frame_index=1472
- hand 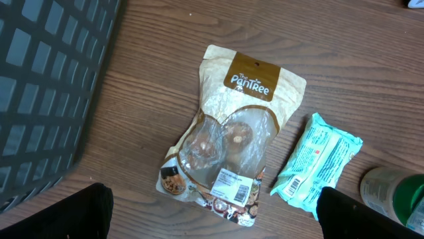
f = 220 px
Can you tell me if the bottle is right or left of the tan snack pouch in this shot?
right
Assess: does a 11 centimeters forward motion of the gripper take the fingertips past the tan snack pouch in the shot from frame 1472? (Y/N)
N
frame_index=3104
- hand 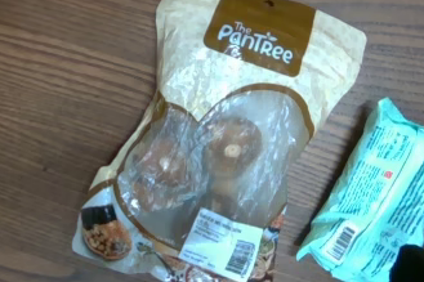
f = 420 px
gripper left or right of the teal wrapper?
left
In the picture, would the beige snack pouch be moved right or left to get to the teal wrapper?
right
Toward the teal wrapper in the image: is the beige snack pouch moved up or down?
up
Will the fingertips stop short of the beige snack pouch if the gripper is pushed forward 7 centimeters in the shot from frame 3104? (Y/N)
Y
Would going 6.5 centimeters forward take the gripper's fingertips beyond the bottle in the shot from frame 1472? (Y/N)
N
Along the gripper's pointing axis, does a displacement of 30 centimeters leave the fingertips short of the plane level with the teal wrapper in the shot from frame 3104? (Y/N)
N
